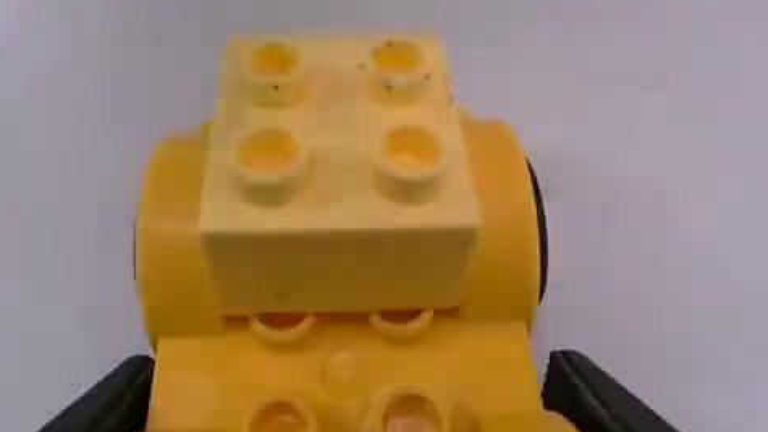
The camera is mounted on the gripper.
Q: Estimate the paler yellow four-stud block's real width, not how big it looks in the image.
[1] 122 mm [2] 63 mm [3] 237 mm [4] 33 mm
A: 4
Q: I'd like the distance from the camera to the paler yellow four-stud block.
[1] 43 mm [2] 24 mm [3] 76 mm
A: 3
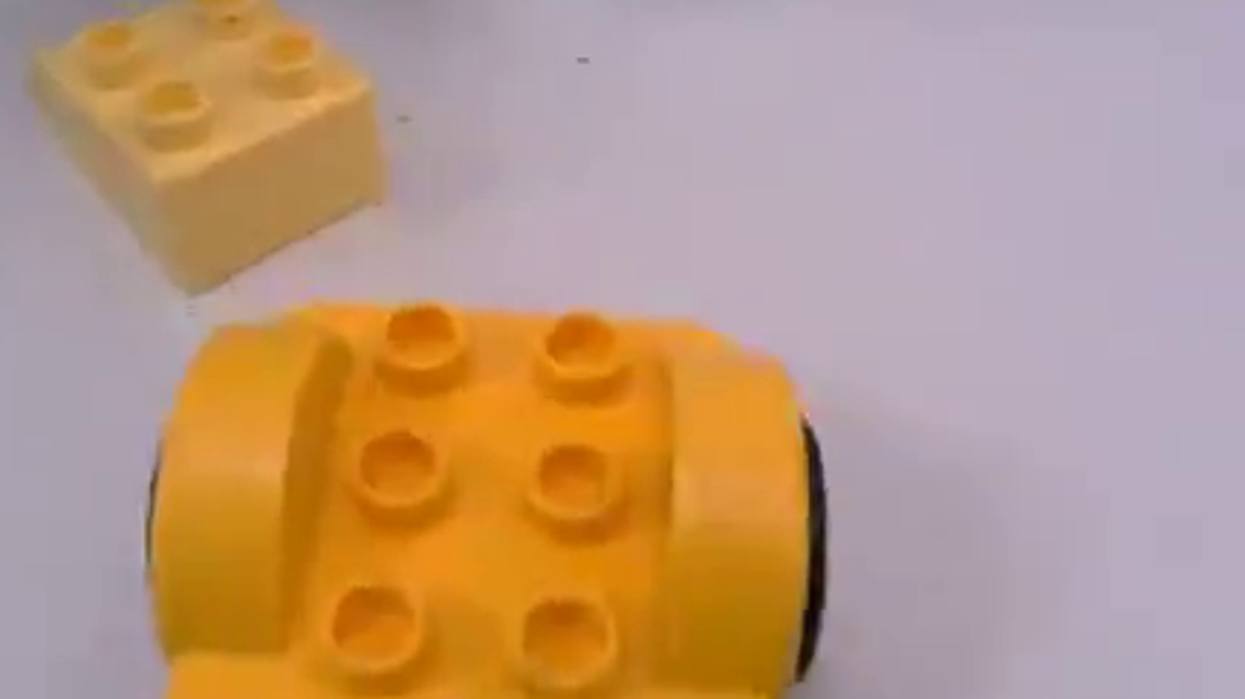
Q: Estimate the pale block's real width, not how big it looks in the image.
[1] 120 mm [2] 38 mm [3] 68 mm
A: 2
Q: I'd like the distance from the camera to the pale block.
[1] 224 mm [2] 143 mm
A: 2
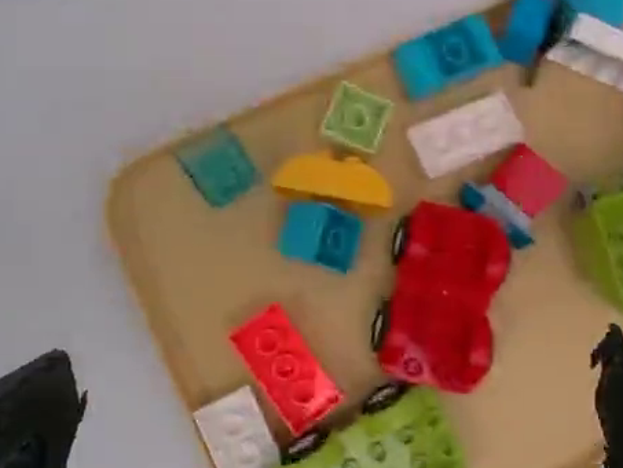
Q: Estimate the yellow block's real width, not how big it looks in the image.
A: 23 mm
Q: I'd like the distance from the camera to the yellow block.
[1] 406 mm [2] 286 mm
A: 2
